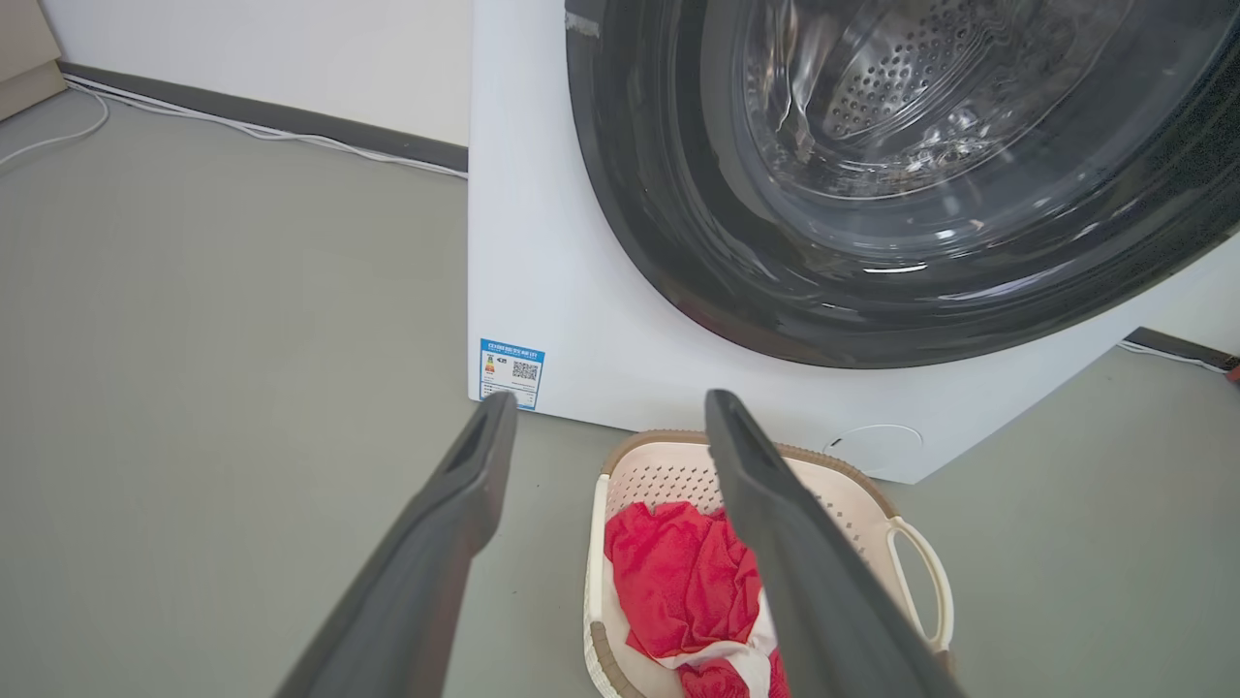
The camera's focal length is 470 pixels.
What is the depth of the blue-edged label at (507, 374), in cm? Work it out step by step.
Real size ≈ 6.6 cm
Opposite edges: (480, 369), (539, 381)
Apparent size = sqrt((539 - 480)^2 + (381 - 369)^2) = 60 px
Depth = focal length * real size / apparent size = 470 * 6.6 / 60 = 51.7 cm
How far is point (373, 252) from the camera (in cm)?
69.7
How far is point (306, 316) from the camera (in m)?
0.596
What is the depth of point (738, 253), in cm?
36.6
